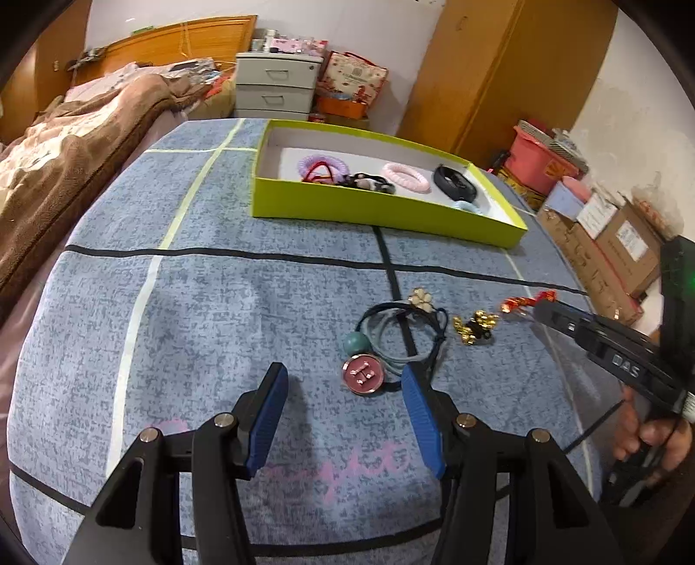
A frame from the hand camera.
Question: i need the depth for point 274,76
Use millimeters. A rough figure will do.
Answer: about 858 mm

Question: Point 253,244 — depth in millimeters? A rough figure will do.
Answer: about 165 mm

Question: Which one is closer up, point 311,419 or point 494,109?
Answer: point 311,419

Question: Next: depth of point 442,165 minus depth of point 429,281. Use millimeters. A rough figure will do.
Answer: about 113 mm

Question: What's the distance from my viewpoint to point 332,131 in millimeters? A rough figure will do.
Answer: about 264 mm

